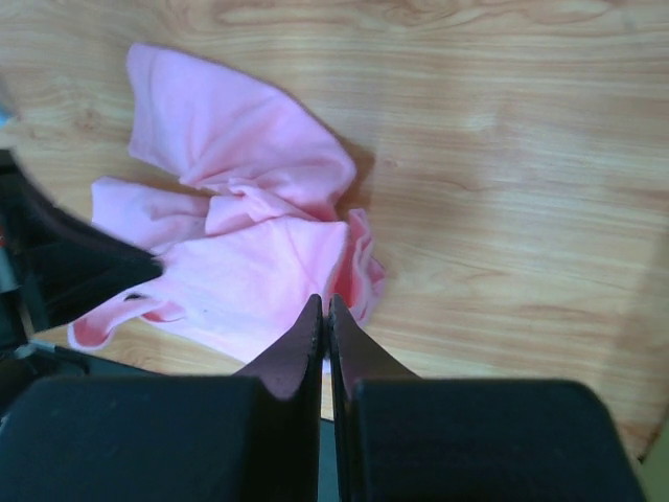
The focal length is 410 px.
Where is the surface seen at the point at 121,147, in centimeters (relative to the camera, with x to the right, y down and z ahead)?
(-18.9, -9.2, 36.5)

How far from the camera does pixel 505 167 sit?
276 millimetres

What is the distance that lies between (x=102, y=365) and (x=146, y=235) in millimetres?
224

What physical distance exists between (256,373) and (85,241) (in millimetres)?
206

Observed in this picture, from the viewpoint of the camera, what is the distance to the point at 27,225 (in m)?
0.20

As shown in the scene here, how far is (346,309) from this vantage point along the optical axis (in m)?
0.13

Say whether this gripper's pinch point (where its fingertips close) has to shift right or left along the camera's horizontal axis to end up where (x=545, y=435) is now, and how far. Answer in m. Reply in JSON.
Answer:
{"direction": "right", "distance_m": 0.018}

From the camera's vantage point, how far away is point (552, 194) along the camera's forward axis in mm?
273

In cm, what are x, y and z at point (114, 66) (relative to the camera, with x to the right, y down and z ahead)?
(-18.2, -15.4, 33.7)

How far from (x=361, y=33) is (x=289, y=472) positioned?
28.2 centimetres

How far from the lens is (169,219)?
0.35 meters

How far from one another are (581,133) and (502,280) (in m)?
0.11

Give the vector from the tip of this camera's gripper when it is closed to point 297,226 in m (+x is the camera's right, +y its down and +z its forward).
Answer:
(-0.020, -0.035, 0.118)

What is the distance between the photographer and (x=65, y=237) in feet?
0.72

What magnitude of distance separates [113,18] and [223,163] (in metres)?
0.15

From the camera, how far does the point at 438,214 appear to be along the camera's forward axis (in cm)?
30.2

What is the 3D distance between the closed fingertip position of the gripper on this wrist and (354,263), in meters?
0.12

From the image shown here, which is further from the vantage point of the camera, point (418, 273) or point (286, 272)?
point (418, 273)

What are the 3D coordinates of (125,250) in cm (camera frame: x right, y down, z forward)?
(-13.5, 0.1, 26.7)

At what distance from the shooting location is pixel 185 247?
11.52 inches

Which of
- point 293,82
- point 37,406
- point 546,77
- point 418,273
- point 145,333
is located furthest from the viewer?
point 145,333

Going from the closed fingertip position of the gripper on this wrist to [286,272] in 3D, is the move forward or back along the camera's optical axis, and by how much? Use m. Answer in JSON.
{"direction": "forward", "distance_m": 0.138}

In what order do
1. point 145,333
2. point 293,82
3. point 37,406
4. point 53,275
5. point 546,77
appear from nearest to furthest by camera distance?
point 37,406, point 53,275, point 546,77, point 293,82, point 145,333

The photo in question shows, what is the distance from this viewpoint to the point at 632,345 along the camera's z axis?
29.2cm

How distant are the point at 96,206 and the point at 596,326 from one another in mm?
443

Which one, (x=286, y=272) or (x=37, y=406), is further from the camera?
(x=286, y=272)

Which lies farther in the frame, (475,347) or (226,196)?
(475,347)
